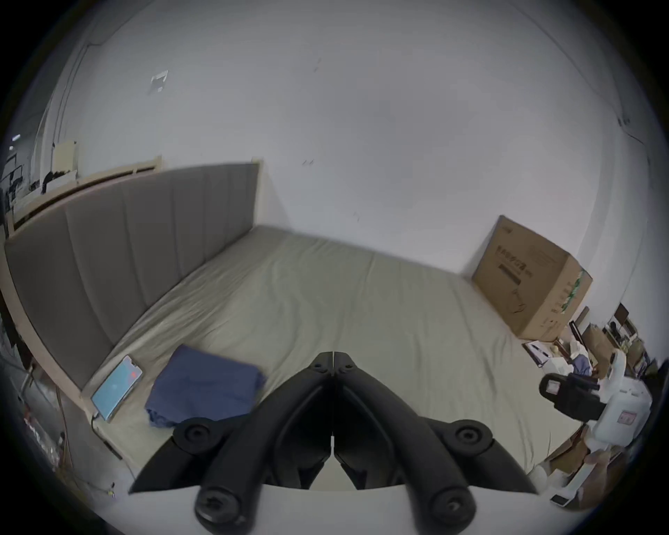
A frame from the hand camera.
What's the depth of the point at x=348, y=107 in this frame? (Unit: meters) Roughly is fine.
=> 0.80 m
Can you tell how far the point at x=297, y=257 is from the camera? (Unit: meters) Roughly is fine.
=> 0.87 m
dist the point at x=445, y=186 to the point at x=348, y=107? (Unit: meters) Roughly is fine.
=> 0.68 m
Would you say the point at x=445, y=186 lies more than 0.54 m from where the camera is?
=> yes
The point at x=315, y=350: more than 0.3 m from the lens or not?
=> yes
what depth is the point at x=203, y=122 at
(Unit: meters) Roughly is fine.
=> 0.82 m
Estimate the distance from the camera to the point at x=314, y=193. (Unit: meters) Roughly is fine.
=> 1.04 m
